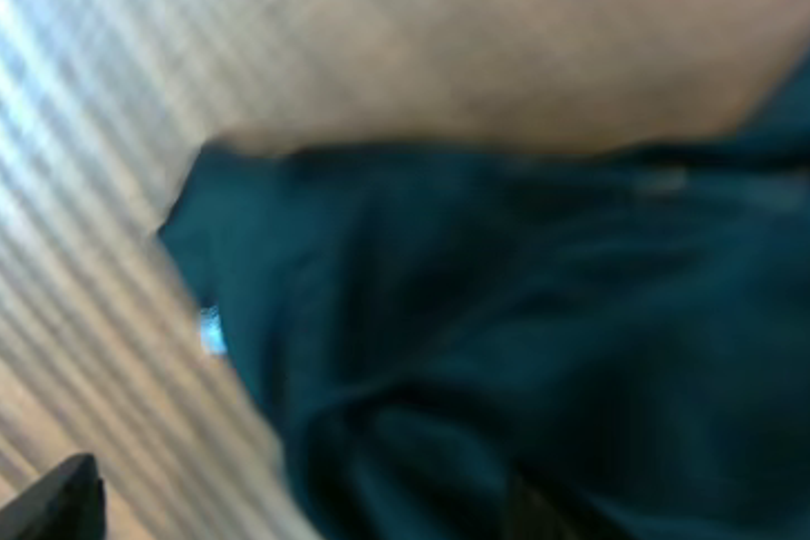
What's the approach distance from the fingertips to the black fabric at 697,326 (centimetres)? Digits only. 3.9
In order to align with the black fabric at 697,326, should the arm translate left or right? right
